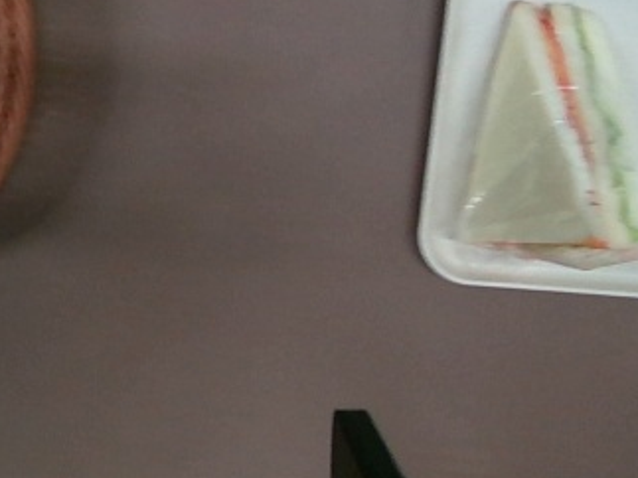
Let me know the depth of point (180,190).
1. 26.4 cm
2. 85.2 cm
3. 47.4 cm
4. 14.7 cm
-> 3
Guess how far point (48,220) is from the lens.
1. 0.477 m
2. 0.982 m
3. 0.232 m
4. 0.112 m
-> 1
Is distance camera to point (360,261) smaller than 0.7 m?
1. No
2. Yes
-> 2
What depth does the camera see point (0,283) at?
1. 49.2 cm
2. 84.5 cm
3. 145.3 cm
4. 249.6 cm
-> 1
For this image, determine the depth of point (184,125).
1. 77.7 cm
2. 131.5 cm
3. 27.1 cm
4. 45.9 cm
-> 4
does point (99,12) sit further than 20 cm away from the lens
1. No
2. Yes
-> 2
